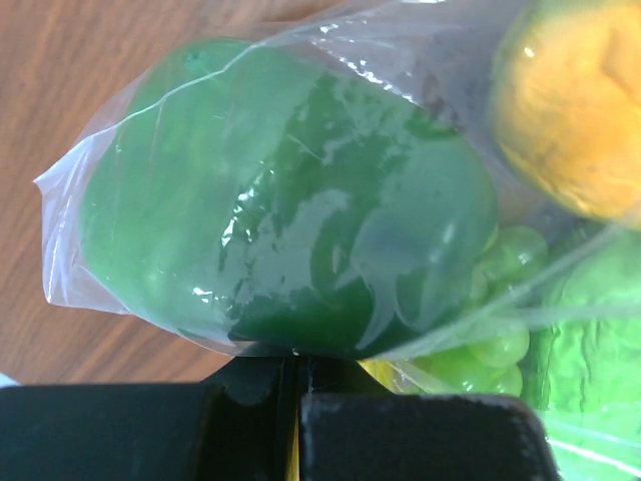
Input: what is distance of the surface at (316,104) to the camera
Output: 9.3 cm
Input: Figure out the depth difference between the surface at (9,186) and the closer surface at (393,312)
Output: 8.3 cm
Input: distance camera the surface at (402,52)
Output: 11.6 cm
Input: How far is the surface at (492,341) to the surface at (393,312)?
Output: 4.2 cm
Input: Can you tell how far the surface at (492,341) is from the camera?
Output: 11.7 cm
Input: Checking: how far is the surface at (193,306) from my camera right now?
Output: 9.5 cm
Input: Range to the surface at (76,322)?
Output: 22.7 cm
